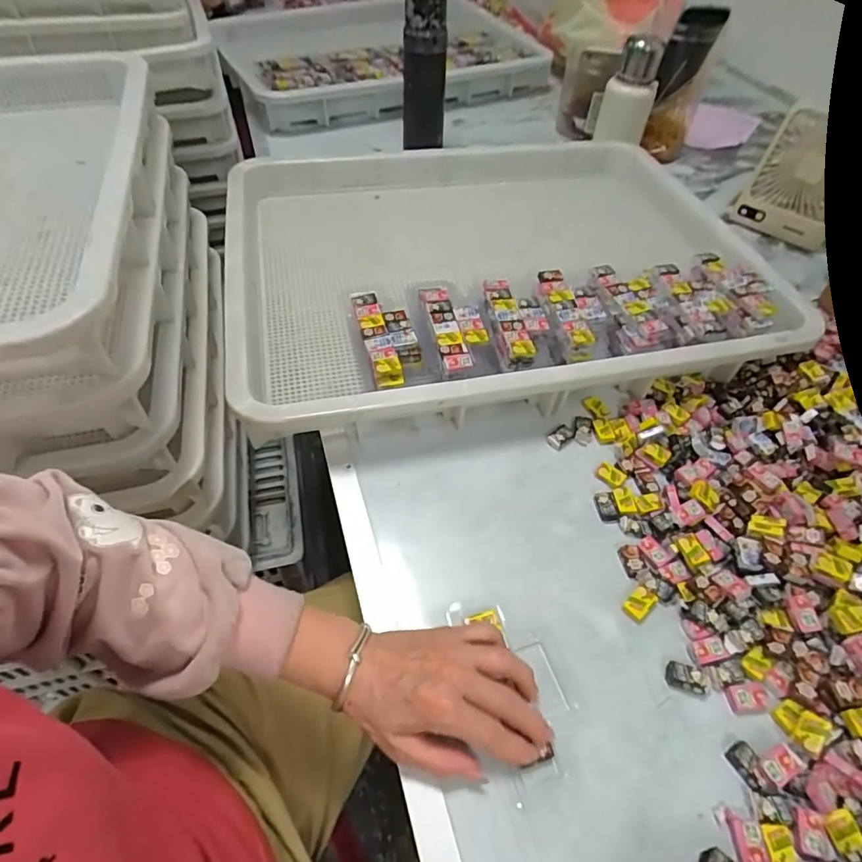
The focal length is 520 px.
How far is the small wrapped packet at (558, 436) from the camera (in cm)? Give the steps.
Edges: (549, 446), (571, 427)
Real size ≈ 3.0 cm
Size in the image = √((571 − 549)² + (446 − 427)²) = 29 px
Distance = focal length × real size / size in the image = 520 × 3.0 / 29 = 53.8 cm
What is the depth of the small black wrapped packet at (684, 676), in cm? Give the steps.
Edges: (664, 671), (709, 685)
Real size ≈ 3.5 cm
Size in the image = √((709 − 664)² + (685 − 671)²) = 47 px
Distance = focal length × real size / size in the image = 520 × 3.5 / 47 = 38.7 cm
